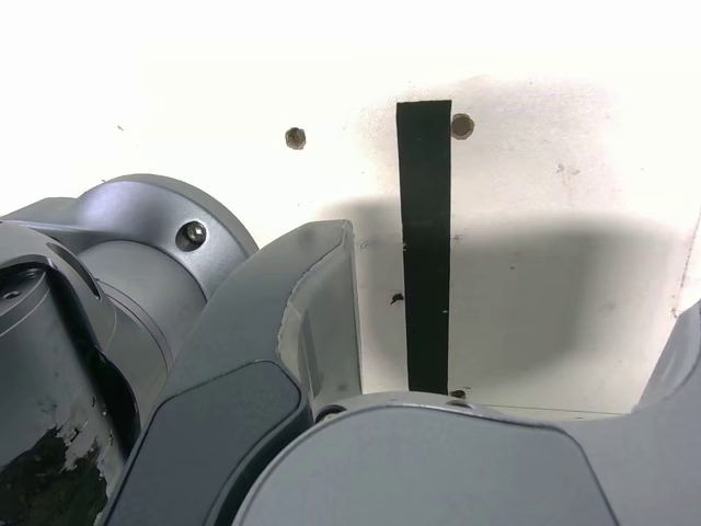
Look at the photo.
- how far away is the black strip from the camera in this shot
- 163 mm.
